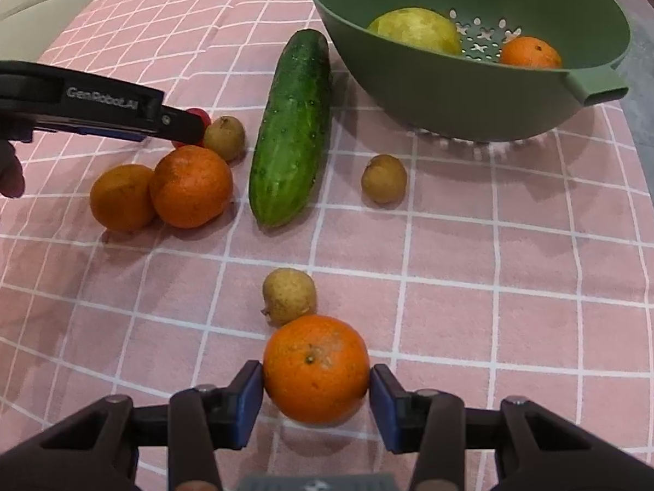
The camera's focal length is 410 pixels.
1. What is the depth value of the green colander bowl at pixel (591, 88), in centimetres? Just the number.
13.4
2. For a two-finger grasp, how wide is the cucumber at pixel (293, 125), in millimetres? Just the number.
38
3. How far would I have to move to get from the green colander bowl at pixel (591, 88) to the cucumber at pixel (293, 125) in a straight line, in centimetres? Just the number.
15.1
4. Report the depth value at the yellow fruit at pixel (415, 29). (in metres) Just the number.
0.192
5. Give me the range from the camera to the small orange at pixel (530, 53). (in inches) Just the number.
8.2
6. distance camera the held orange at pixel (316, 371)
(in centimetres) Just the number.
13.1
